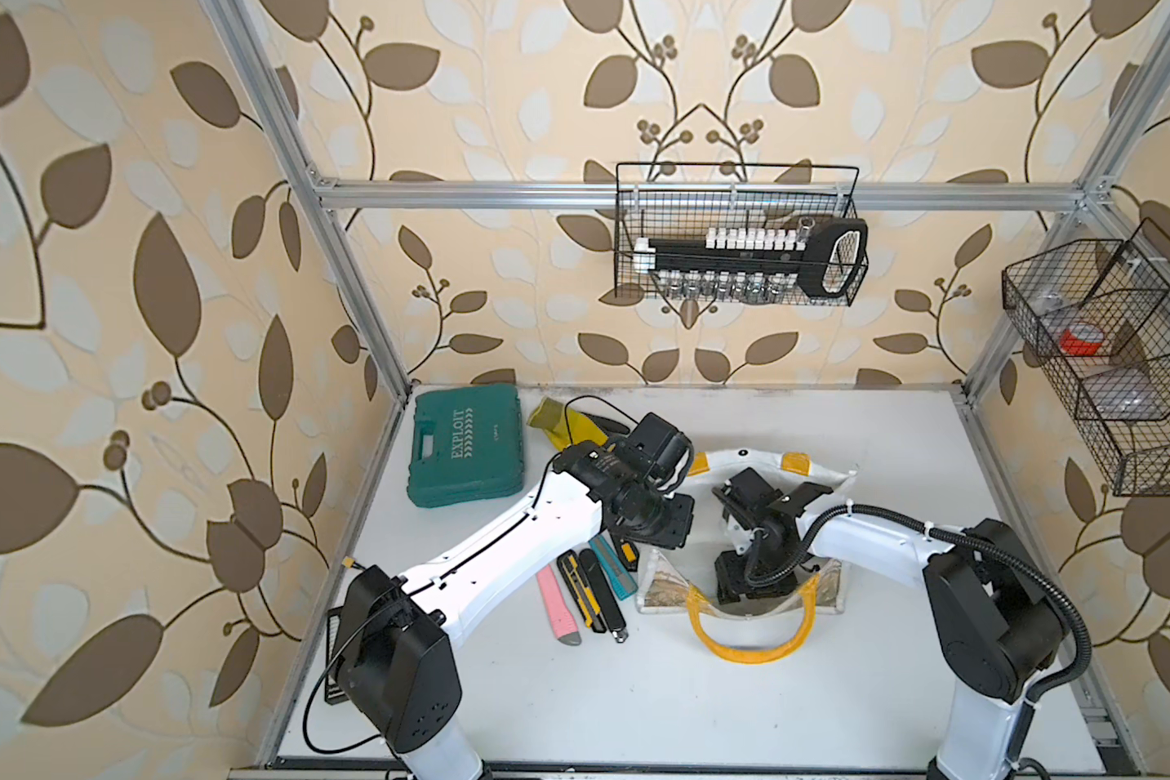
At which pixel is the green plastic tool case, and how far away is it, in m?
(465, 441), 1.081 m
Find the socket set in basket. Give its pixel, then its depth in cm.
(820, 257), 84.5 cm
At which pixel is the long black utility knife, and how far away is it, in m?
(614, 621), 0.906 m
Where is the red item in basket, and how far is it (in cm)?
(1077, 340), 82.1 cm
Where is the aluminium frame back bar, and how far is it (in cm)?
(592, 194), 93.5 cm
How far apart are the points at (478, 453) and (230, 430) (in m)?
0.372
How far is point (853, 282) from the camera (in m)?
0.879
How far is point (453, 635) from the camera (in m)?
0.453
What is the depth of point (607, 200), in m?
0.911
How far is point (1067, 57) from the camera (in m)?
0.801
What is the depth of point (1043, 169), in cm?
91.3
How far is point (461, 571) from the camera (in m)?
0.478
